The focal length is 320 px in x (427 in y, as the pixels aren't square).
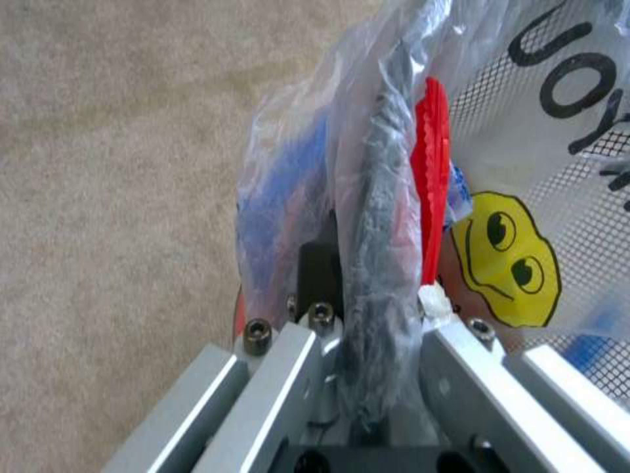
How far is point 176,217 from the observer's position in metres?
0.523

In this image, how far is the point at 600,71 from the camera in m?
0.136

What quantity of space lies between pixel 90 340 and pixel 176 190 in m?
0.213

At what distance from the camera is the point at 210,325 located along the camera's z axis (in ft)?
1.549

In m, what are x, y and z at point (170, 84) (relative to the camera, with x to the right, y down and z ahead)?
(-0.283, -0.218, 0.634)

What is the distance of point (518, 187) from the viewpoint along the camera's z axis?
187 mm

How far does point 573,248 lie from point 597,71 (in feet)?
0.249

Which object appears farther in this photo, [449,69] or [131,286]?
[131,286]

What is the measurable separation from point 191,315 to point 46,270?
193 millimetres

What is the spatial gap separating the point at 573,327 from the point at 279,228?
179 millimetres

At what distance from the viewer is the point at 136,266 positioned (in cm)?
47.1

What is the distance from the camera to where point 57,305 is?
41.7 cm

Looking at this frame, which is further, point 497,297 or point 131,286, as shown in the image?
point 131,286

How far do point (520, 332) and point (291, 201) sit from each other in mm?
174

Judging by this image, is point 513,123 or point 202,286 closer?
point 513,123

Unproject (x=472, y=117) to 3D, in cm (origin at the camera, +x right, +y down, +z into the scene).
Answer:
(8.3, -4.5, 16.9)

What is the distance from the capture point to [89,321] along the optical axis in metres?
0.422

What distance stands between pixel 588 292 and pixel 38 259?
0.584 metres

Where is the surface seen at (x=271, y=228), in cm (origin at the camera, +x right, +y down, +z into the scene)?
(-1.7, -0.1, 12.8)

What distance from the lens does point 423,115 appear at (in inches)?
3.66

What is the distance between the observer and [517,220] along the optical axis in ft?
0.640

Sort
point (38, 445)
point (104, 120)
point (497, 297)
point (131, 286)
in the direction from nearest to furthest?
point (497, 297), point (38, 445), point (131, 286), point (104, 120)

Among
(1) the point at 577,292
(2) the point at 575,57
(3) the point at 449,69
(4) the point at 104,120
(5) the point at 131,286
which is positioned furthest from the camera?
(4) the point at 104,120
